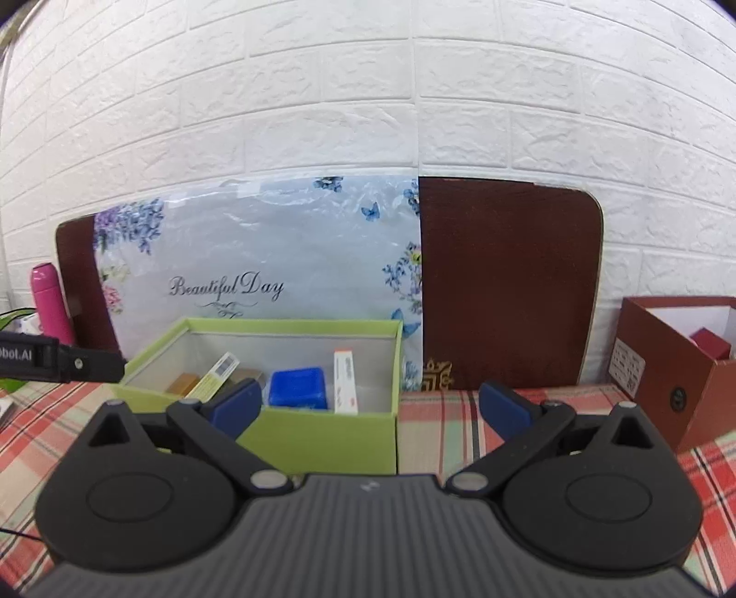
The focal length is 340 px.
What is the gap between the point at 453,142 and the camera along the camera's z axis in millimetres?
333

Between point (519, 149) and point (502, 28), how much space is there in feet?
0.50

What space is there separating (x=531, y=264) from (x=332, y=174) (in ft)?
0.78

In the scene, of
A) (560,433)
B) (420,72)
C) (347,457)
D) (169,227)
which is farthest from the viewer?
(169,227)

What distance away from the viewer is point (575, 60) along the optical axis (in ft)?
0.90

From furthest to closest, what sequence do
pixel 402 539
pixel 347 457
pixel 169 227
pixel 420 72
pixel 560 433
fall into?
pixel 169 227, pixel 420 72, pixel 347 457, pixel 560 433, pixel 402 539

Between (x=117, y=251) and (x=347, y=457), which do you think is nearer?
(x=347, y=457)

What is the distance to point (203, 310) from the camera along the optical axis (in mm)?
410

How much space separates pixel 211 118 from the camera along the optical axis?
35.3 cm

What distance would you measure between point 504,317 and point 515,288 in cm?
3.5

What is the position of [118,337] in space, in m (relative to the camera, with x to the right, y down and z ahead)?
(-0.412, 0.065, 0.453)

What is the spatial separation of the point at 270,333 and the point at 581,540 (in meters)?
0.38

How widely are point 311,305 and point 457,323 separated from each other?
6.47 inches

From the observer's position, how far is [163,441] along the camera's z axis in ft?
0.24

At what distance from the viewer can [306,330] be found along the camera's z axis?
0.38 metres

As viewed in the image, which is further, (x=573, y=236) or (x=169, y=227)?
(x=169, y=227)

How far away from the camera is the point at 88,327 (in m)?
0.47

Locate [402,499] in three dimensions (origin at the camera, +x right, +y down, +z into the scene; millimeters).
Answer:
(6, 35, 52)

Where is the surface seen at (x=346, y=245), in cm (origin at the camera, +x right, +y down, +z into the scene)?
(-2.3, -5.5, 36.0)

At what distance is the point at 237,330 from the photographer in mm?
394

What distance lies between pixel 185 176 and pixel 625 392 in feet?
2.03

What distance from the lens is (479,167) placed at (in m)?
0.34

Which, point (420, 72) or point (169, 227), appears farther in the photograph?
point (169, 227)
